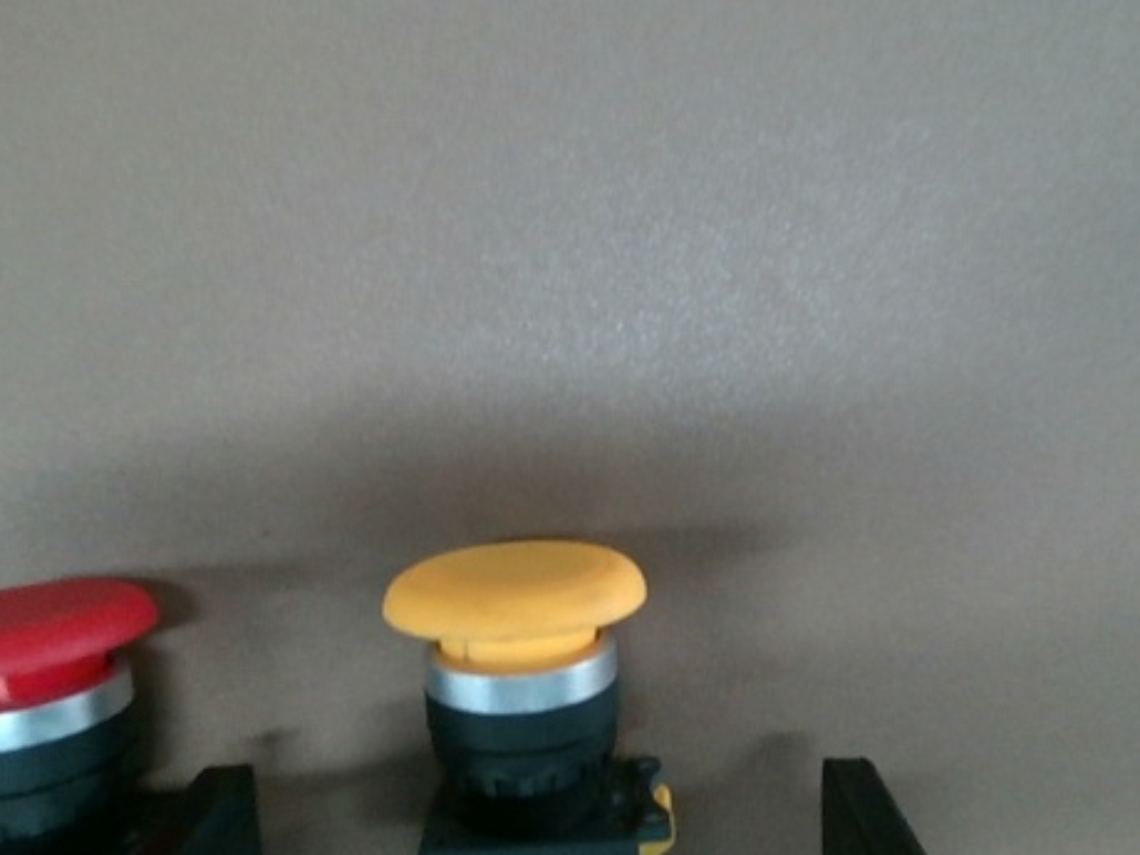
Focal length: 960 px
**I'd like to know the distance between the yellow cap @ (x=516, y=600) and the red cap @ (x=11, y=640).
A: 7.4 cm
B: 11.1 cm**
A

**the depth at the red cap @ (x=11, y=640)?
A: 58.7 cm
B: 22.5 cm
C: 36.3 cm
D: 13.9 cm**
D

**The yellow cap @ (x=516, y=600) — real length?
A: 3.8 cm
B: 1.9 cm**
A

